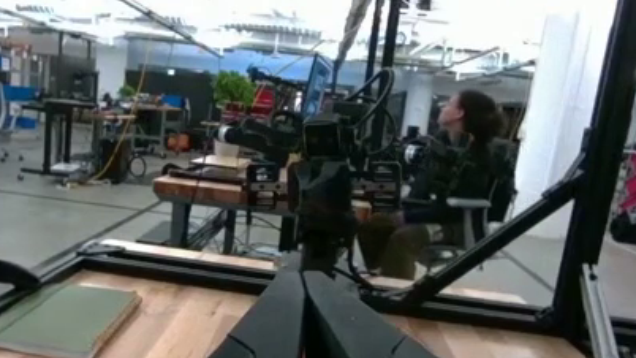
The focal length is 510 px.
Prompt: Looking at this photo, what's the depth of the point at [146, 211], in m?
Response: 4.59 metres

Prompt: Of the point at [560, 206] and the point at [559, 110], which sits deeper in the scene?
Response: the point at [559, 110]

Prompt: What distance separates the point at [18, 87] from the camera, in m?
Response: 5.50 metres

